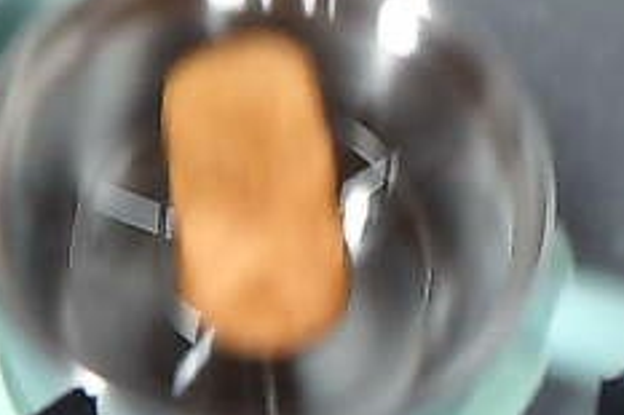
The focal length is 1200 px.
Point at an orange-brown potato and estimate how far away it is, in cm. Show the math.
Pixel: (250, 145)
Edges: (173, 205), (338, 186)
Apparent span = sqrt((338 - 173)**2 + (205 - 186)**2) = 166 px
Physical span ~ 4.4 cm
Depth = focal length * physical span / apparent span = 1200 * 4.4 / 166 = 31.8 cm
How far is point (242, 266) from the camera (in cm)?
31.5
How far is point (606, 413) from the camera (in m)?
0.117
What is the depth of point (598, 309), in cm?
33.4
